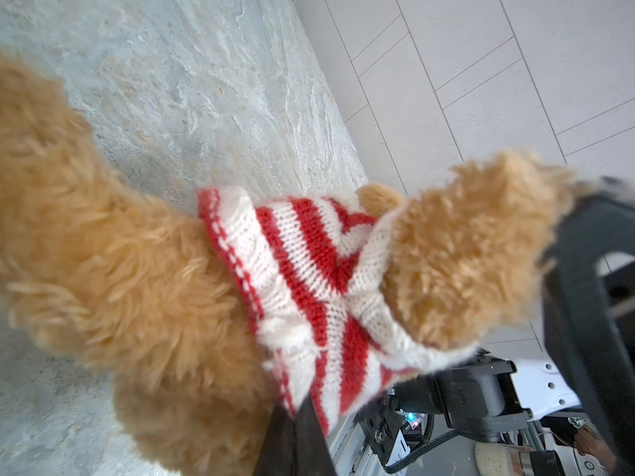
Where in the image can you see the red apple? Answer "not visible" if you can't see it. not visible
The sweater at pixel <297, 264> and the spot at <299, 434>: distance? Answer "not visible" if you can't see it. about 4.4 centimeters
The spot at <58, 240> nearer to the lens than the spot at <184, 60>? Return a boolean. true
